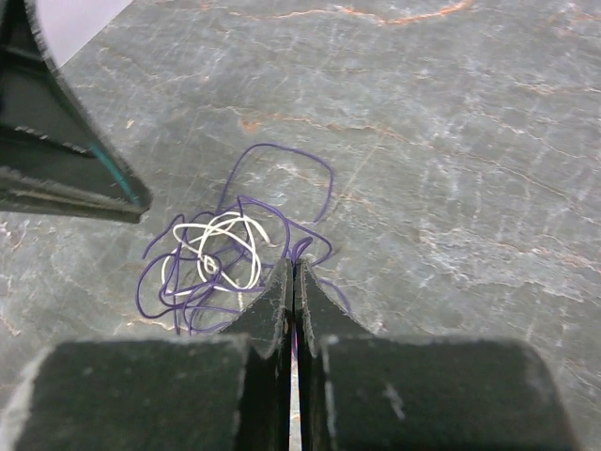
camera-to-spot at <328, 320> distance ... 3 inches.
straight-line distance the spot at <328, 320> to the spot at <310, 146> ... 9 inches.
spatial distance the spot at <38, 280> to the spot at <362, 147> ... 11 inches.
